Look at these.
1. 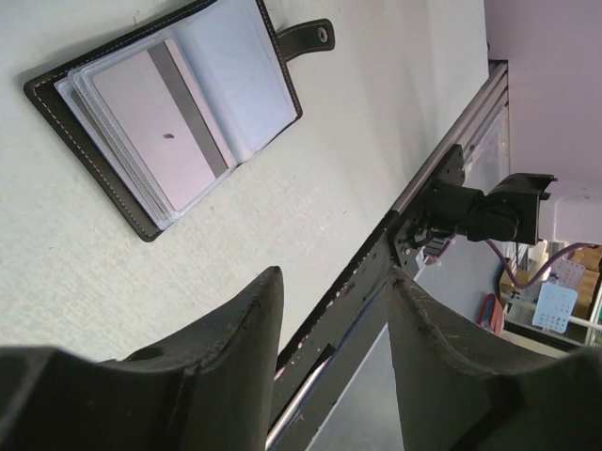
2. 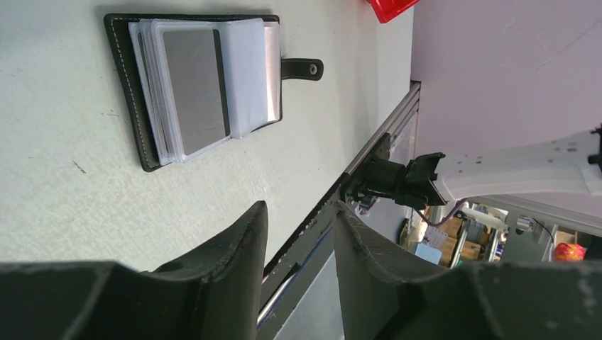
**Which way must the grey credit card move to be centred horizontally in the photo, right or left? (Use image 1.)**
Right.

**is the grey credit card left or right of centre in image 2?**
Left.

